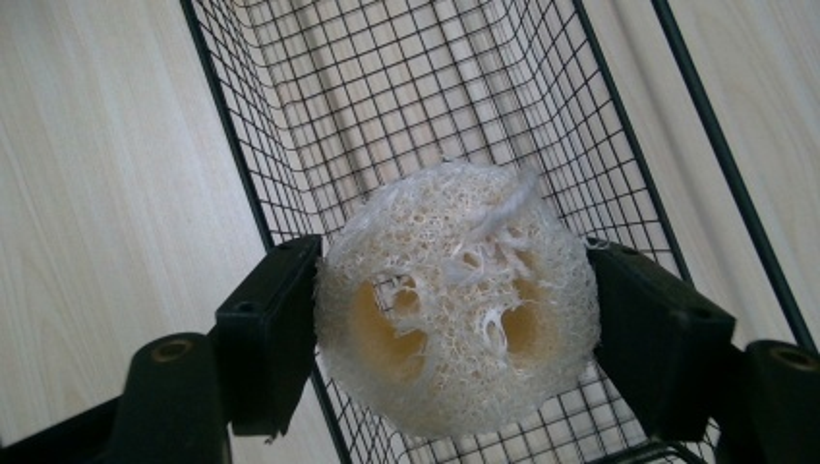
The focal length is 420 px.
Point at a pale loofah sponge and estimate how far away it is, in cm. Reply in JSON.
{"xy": [457, 298], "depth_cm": 7.4}
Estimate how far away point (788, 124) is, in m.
0.231
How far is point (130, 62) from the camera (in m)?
0.253
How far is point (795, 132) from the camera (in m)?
0.231
